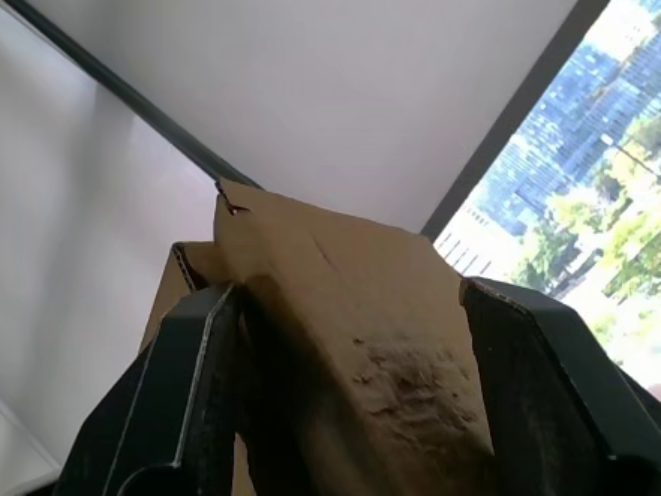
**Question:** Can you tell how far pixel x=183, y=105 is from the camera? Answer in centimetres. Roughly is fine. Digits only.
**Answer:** 87

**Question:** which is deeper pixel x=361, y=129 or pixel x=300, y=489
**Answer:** pixel x=361, y=129

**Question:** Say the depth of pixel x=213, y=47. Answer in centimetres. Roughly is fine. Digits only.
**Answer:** 79

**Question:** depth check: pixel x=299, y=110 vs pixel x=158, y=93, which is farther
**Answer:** pixel x=158, y=93

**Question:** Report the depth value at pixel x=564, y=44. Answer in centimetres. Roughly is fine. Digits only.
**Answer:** 52

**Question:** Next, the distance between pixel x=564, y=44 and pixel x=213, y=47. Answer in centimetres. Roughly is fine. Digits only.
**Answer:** 46

